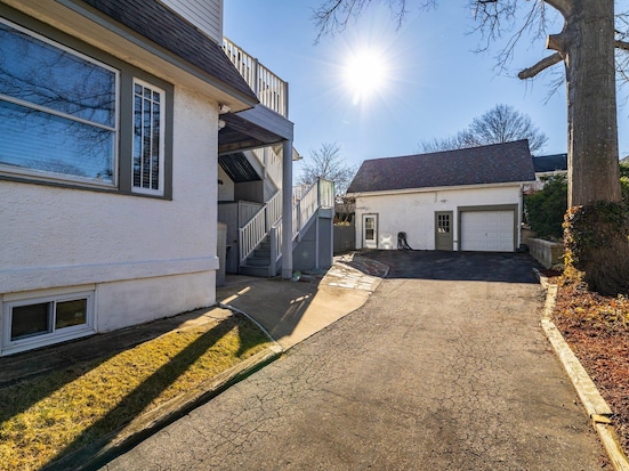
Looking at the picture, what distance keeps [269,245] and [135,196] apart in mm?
5140

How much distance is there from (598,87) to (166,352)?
30.1ft

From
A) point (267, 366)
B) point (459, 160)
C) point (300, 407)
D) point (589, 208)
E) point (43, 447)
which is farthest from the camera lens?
point (459, 160)

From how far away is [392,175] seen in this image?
1999cm

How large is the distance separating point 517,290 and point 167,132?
8.34 m

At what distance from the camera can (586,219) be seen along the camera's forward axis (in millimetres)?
6676

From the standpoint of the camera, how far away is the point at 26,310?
3.41 metres

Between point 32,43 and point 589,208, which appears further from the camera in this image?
point 589,208

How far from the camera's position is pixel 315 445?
2440 mm

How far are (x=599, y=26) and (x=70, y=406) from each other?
1060 cm

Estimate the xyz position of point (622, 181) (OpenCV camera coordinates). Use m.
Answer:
(9.26, -1.61, 9.88)

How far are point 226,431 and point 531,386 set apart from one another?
10.0ft

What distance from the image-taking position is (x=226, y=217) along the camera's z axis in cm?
956

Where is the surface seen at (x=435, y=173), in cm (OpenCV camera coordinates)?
(683, -348, 1848)

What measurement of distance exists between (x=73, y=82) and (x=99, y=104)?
330mm

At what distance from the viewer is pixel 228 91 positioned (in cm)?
534

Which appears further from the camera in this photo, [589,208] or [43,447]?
[589,208]

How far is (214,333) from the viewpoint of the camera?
4292 mm

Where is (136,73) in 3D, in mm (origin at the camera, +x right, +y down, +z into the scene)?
(-2400, -2183, 4378)

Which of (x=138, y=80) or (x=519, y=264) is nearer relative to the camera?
(x=138, y=80)

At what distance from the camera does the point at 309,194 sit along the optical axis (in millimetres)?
10074

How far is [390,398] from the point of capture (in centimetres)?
314

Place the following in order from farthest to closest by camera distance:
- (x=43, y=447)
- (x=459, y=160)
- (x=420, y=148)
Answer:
1. (x=420, y=148)
2. (x=459, y=160)
3. (x=43, y=447)
